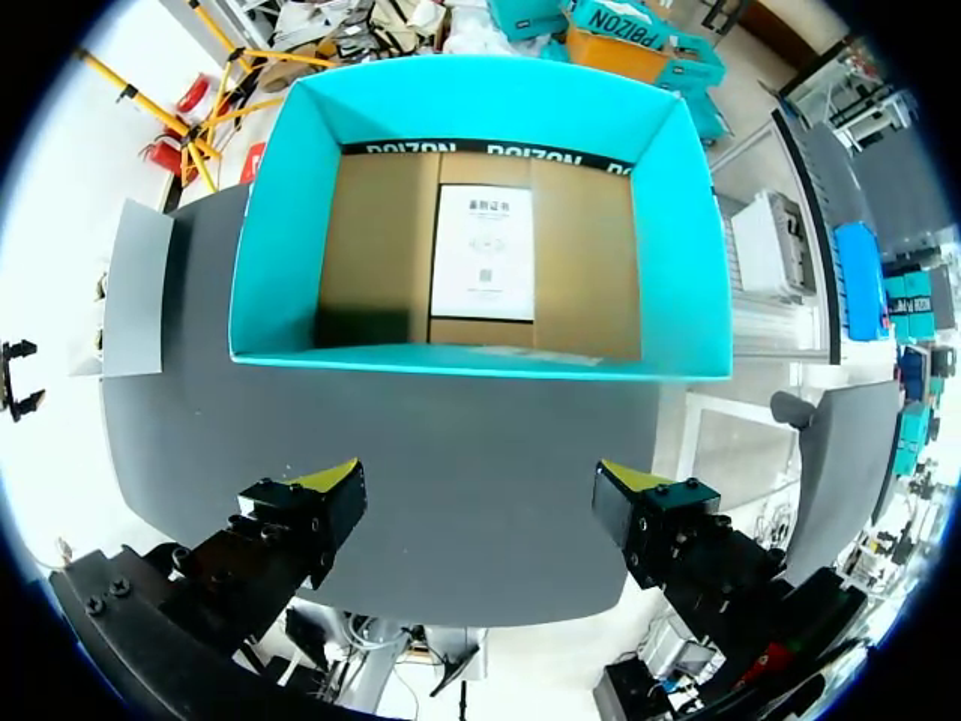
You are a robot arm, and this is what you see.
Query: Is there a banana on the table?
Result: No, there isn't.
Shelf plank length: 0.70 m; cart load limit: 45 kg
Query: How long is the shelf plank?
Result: 0.70 m
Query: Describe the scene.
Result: An open teal box with a brown interior and a white printed card inside sits on a dark grey table, with two black gripper arms in front of it. Around the table is a cluttered workspace with a yellow tripod-like stand, red fire extinguishers and more teal boxes.
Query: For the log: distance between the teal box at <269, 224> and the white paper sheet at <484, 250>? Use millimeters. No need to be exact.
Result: 233 millimetres
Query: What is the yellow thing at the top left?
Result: A tripod-like stand
